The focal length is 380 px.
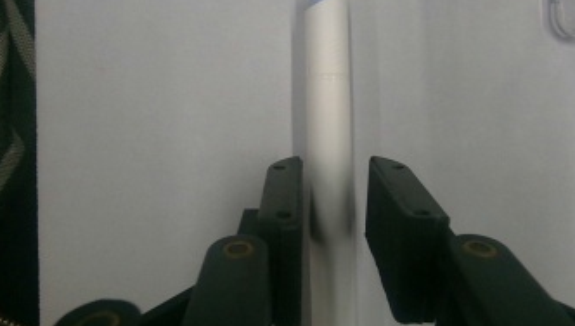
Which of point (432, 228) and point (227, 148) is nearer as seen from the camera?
point (432, 228)

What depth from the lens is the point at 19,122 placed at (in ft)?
0.531

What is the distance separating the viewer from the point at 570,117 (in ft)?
0.396

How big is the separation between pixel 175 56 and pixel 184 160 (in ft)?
0.106

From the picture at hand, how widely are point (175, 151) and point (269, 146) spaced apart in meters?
0.029

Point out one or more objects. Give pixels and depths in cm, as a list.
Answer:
- pen (326, 68): 9.6 cm

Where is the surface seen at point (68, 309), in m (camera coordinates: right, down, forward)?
(-0.066, 0.044, 0.113)

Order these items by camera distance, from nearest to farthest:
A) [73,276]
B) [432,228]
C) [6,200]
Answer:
[432,228] → [73,276] → [6,200]

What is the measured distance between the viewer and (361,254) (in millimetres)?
105

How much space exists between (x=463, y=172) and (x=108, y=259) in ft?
0.371

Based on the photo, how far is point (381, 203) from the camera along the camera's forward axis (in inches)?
3.13

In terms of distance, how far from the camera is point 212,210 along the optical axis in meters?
0.115

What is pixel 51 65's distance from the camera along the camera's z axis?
115mm

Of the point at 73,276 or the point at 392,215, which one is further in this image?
the point at 73,276

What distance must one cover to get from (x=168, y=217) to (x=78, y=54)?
0.186 ft

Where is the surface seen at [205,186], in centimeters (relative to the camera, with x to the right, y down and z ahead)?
(-2.5, 0.7, 11.5)

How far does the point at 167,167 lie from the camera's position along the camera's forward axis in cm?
11.5

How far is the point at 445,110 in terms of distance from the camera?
0.389 ft
